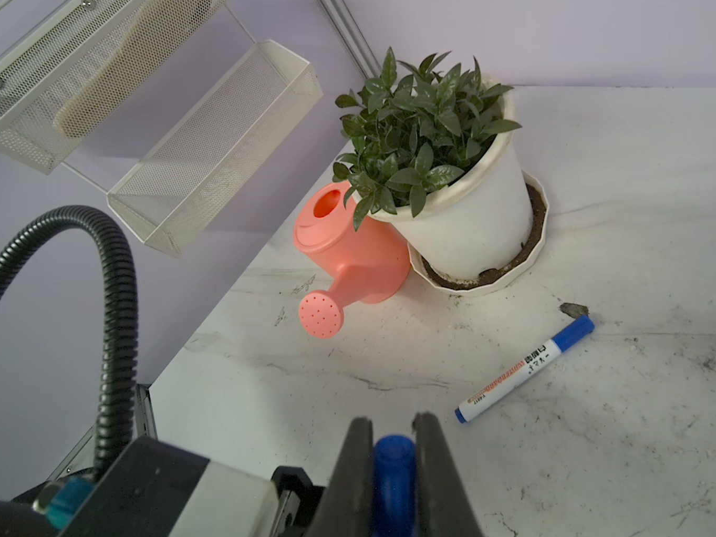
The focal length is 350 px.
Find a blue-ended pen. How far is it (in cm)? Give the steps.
Pixel: (535, 361)
Edge pixels: (457, 418), (591, 320)
Size in the image = √((591 − 457)² + (418 − 320)²) = 166 px
Physical size ≈ 13.6 cm
Depth = focal length × physical size / size in the image = 350 × 13.6 / 166 = 28.7 cm
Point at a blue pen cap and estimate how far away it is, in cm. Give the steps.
Pixel: (581, 326)
Edge pixels: (557, 345), (591, 320)
Size in the image = √((591 − 557)² + (345 − 320)²) = 42 px
Physical size ≈ 3.4 cm
Depth = focal length × physical size / size in the image = 350 × 3.4 / 42 = 28.3 cm
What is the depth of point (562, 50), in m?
0.441
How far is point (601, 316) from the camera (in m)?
0.301
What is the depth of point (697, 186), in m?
0.317
